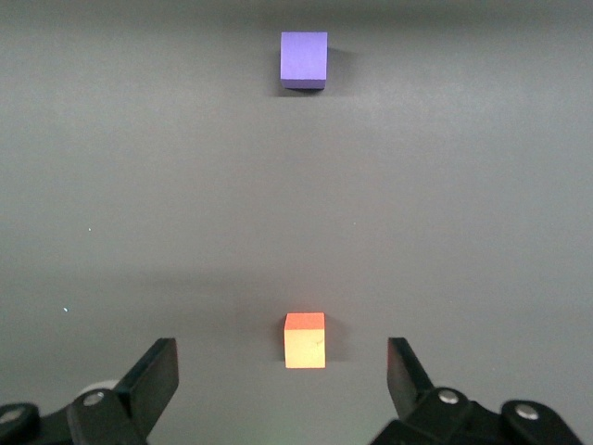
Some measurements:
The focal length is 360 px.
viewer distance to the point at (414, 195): 0.551 meters.
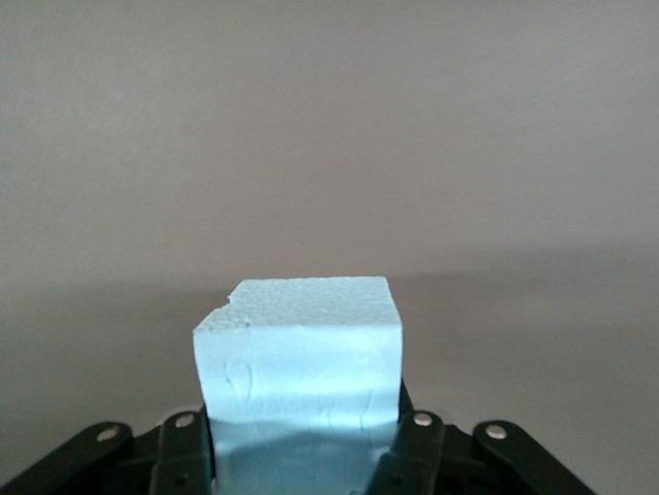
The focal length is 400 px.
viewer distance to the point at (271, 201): 0.269 meters.
